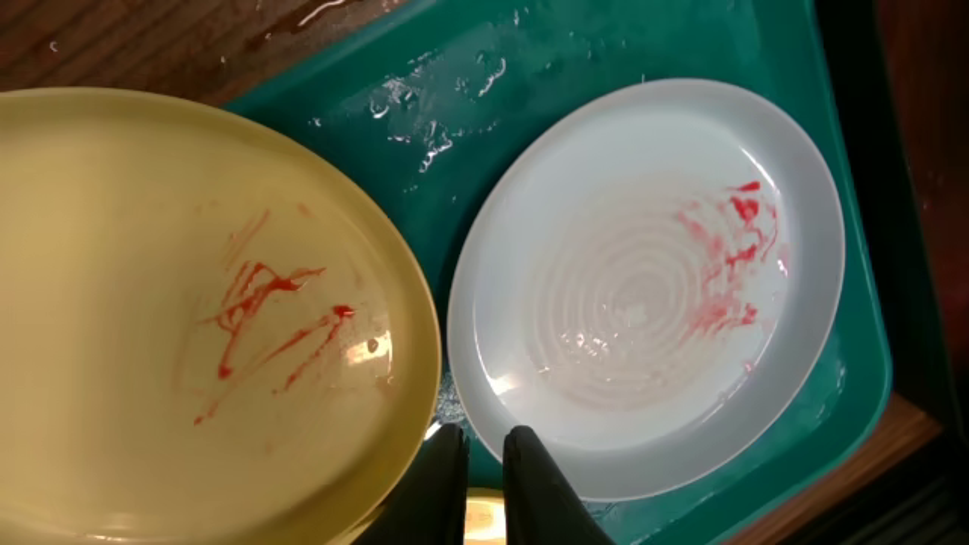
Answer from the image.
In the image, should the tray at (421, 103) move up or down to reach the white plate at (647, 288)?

down

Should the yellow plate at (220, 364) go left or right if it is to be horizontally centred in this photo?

right

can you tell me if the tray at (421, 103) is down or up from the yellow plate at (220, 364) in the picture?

up

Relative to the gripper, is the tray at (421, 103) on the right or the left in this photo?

left

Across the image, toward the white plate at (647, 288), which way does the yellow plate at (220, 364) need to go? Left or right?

right

